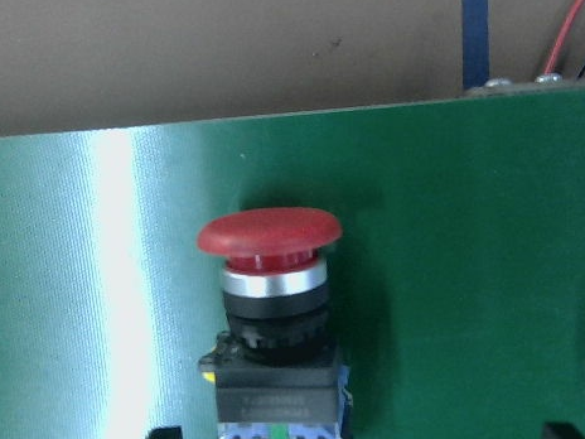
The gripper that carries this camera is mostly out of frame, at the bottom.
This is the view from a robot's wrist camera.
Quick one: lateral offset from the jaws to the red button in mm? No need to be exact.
Around 25 mm left.
